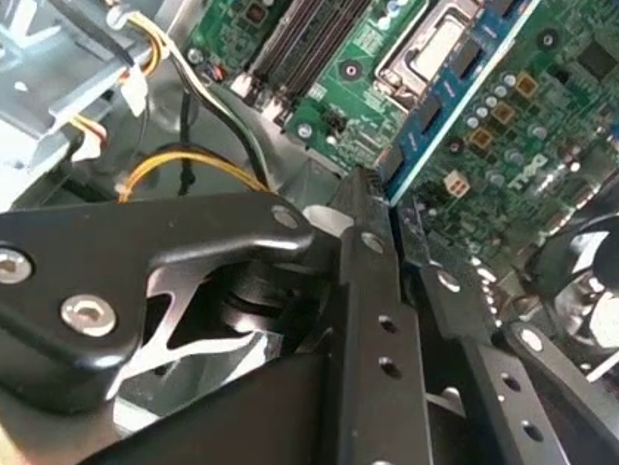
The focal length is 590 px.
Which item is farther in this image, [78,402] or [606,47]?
[606,47]

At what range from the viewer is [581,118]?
32.8 centimetres

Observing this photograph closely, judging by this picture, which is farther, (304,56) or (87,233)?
(304,56)

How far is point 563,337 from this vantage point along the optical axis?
0.885 feet

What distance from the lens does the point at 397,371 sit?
86 mm

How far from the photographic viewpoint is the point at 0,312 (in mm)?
71

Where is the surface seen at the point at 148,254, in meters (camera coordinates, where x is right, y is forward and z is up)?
(-0.025, 0.091, -0.003)

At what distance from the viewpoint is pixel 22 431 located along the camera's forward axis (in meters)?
0.070

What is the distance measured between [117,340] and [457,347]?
0.057m

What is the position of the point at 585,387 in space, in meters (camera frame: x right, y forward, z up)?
(0.054, 0.111, -0.030)

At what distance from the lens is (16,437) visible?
0.226ft

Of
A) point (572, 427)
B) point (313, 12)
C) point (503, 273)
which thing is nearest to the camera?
point (572, 427)

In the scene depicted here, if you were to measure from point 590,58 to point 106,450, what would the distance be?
0.323 meters

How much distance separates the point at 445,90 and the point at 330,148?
0.188 meters

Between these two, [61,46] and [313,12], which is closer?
[61,46]

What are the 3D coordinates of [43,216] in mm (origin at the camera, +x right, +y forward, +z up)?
(-40, 88, 2)

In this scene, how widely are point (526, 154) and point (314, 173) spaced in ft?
0.412

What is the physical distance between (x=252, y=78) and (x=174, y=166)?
0.087 metres

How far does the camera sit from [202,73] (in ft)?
1.061

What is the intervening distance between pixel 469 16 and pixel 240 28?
119 mm

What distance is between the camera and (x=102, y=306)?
0.078 m

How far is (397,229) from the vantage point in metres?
0.144

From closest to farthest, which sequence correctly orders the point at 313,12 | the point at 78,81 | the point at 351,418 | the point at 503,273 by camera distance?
the point at 351,418 → the point at 78,81 → the point at 313,12 → the point at 503,273
